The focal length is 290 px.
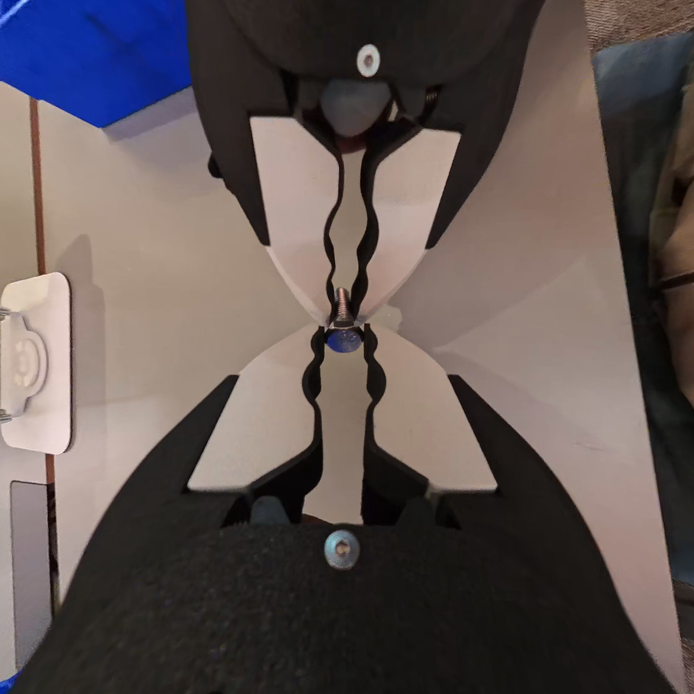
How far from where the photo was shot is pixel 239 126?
85mm

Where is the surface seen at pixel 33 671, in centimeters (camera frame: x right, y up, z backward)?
(-4.3, -4.5, -4.0)

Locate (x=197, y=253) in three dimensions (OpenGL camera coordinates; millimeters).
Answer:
(-144, 90, -280)

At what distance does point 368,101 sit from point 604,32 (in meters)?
1.197

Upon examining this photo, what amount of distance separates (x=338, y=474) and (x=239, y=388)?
0.160 m

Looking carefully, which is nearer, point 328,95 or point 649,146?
point 328,95

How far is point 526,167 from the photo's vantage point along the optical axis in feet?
0.584

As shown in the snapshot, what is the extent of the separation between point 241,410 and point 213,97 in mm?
87

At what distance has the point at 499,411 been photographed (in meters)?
0.182

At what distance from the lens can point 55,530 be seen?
1.229 feet

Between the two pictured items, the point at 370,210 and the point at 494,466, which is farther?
the point at 370,210

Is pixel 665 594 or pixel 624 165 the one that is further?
pixel 624 165

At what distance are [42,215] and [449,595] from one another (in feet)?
1.900

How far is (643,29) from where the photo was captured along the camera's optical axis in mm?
729

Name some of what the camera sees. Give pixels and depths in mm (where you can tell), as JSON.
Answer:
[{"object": "silver bolt", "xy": [342, 306], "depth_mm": 142}, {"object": "blue bin", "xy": [75, 56], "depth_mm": 246}, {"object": "clear bracket", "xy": [37, 360]}, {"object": "grey table", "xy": [169, 262], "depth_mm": 295}]

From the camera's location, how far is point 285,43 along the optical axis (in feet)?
0.234

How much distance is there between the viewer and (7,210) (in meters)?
0.422

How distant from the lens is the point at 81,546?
34.4 centimetres
